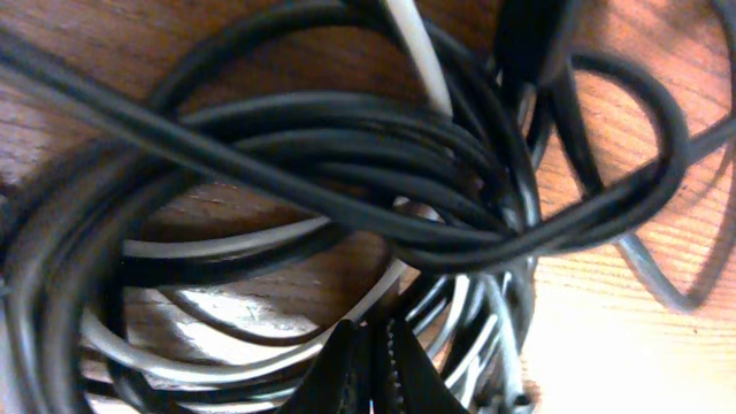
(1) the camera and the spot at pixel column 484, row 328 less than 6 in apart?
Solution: yes
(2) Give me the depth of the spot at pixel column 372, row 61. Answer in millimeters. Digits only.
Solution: 67
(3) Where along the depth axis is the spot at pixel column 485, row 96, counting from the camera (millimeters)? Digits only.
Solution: 67
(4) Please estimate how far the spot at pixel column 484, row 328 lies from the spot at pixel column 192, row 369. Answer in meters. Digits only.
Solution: 0.069
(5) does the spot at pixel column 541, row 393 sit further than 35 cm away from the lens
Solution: no
